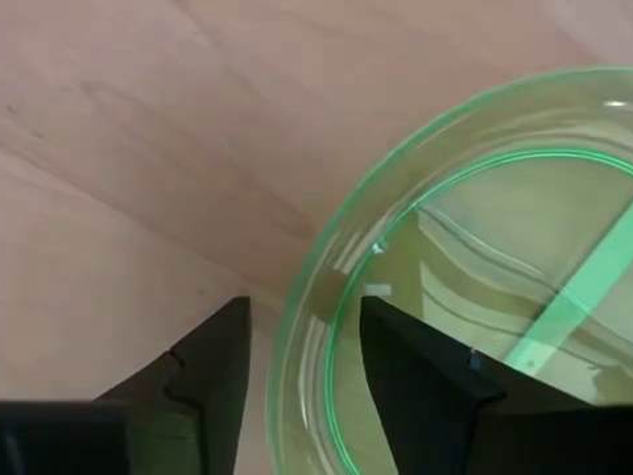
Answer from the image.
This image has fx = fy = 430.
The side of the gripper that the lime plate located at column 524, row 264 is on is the right.
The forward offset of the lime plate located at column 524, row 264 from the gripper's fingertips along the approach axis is 12 mm.
